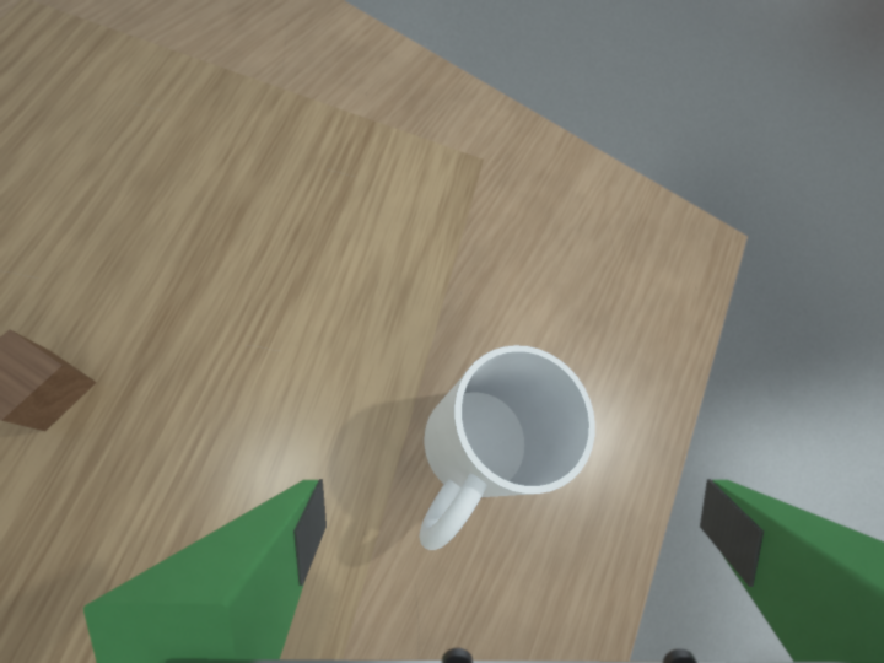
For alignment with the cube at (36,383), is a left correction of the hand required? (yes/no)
yes

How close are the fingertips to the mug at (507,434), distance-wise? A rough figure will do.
16 centimeters

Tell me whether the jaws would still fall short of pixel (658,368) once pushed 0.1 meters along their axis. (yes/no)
yes

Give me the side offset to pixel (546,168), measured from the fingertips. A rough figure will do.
7 centimeters right

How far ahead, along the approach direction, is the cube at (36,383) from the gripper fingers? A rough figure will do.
9 centimeters

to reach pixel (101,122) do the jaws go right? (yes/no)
no

